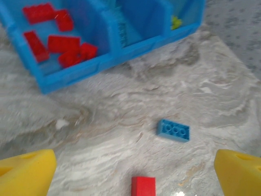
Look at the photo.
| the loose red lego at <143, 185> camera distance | 10 in |
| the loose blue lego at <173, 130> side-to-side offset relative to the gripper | right 3 in |
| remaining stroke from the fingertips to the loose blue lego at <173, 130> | 8 in |
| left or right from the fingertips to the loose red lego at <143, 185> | right |
